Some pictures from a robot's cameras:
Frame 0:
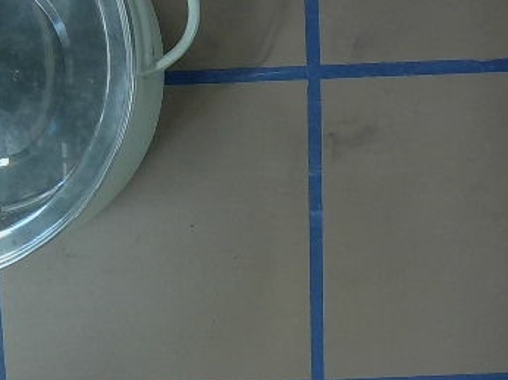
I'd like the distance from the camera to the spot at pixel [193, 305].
20.1 in
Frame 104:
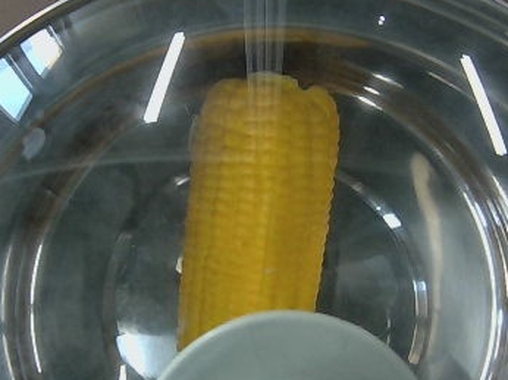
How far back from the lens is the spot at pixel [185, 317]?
9.4 in
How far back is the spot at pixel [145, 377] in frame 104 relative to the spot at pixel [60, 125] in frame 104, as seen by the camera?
2.6 in
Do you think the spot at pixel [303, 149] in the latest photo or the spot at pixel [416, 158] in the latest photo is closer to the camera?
the spot at pixel [303, 149] in the latest photo
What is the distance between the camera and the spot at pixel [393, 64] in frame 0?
19.3 in
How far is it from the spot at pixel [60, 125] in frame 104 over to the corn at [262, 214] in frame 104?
2.8 in
